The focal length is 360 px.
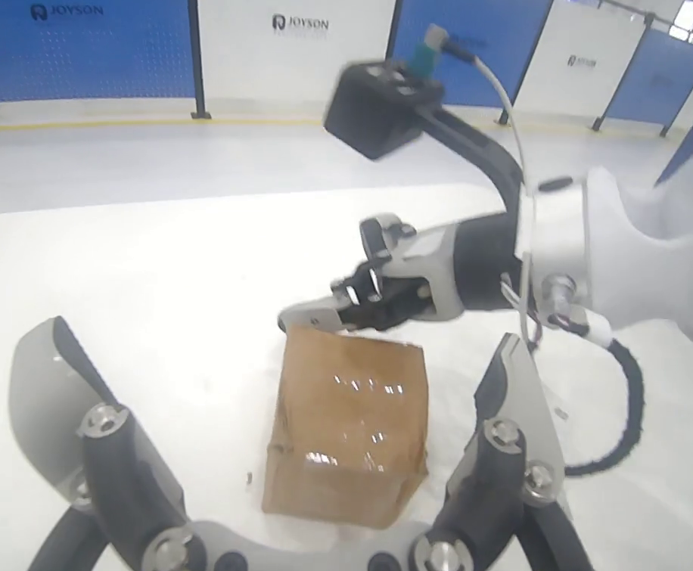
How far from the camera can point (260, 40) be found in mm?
2676

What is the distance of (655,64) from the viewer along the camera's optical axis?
4.211 metres

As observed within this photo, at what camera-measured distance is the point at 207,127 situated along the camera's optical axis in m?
2.746

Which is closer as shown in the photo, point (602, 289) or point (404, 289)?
point (602, 289)

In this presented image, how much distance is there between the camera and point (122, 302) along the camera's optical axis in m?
0.314

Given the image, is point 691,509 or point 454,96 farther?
point 454,96

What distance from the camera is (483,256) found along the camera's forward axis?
7.61 inches

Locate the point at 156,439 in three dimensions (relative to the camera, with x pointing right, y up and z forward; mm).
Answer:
(-127, -103, 223)

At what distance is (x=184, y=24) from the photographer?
7.960 feet

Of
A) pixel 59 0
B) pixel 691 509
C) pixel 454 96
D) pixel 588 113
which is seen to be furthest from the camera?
pixel 588 113

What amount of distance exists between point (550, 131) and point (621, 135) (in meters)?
1.224

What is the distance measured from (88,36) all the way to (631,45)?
16.318 feet

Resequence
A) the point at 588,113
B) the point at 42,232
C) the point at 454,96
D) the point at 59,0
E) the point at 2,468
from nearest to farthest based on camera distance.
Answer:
the point at 2,468 < the point at 42,232 < the point at 59,0 < the point at 454,96 < the point at 588,113

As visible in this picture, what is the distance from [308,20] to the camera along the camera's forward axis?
8.899 feet

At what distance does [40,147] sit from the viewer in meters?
2.070

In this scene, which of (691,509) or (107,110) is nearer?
(691,509)

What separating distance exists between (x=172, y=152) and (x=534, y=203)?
8.389 feet

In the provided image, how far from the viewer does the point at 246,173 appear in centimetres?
221.7

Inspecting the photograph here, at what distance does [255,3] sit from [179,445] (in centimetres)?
309.8

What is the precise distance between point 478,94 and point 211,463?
410.7cm

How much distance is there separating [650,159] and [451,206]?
185.33 inches

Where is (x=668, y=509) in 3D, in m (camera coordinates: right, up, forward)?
(0.236, -0.161, 0.251)

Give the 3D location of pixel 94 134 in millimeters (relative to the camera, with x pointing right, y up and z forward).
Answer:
(-1688, 1027, 2347)
